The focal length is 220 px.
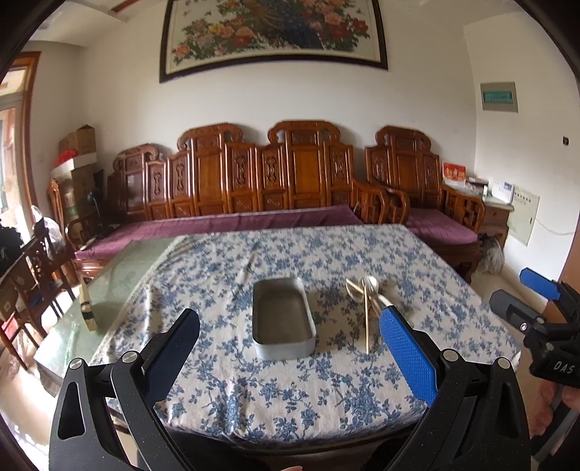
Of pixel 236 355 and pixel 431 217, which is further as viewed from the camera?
pixel 431 217

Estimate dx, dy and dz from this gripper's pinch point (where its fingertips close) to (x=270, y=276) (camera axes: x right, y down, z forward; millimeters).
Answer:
(-57, 54, 523)

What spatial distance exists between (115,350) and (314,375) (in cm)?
46.5

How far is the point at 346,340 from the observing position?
431mm

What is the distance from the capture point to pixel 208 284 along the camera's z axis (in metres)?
0.624

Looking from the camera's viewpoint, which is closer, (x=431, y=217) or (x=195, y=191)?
(x=431, y=217)

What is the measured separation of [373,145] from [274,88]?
85.7cm

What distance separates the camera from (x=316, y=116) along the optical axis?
4.628 ft

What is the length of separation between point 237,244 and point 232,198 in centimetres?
79.0

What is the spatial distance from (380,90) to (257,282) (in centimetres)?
168.9

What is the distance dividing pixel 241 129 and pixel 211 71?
0.562 metres

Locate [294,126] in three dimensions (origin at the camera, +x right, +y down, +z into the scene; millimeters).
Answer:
(32, -841, 1407)

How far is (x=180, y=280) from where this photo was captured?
638 millimetres

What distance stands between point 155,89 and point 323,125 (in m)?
1.398

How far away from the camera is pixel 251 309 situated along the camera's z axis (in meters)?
0.529

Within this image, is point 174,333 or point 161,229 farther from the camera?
point 161,229

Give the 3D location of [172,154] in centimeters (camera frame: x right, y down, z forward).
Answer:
(-90.4, -71.3, 144.9)

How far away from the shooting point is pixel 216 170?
1485mm

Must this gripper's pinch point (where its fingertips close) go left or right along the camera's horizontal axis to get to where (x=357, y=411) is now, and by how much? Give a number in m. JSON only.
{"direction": "right", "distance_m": 0.112}

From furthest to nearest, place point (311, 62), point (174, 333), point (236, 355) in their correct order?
point (311, 62) → point (236, 355) → point (174, 333)

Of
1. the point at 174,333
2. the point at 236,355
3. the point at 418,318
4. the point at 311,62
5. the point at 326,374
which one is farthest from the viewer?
the point at 311,62

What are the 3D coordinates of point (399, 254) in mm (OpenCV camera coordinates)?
(393, 29, 731)

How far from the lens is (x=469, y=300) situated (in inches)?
18.73

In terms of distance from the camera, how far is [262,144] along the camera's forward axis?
1490 millimetres

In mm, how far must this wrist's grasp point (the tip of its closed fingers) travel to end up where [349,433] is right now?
313

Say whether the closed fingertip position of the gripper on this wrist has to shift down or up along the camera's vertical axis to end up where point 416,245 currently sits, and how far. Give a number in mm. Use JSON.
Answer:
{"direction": "up", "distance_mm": 38}

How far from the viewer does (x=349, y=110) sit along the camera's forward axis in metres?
1.386
